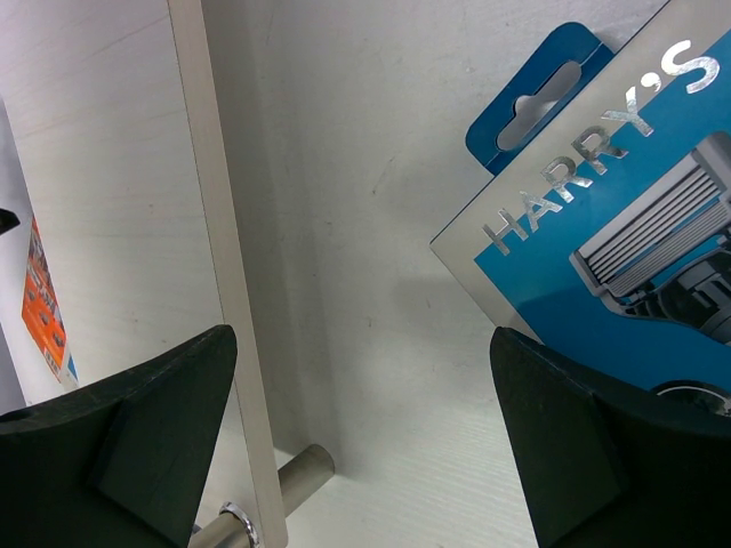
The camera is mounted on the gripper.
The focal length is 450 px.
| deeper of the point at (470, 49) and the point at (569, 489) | the point at (470, 49) |
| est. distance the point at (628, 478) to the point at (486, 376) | 135 mm |
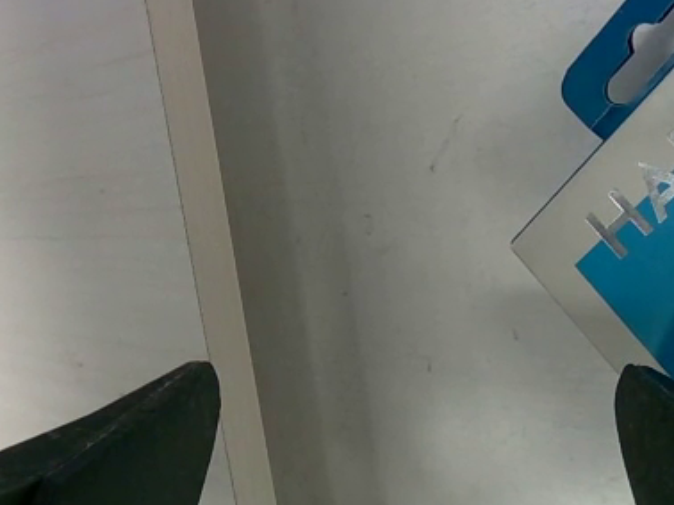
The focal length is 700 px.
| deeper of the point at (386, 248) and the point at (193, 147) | the point at (386, 248) |
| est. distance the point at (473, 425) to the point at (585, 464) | 41 mm |
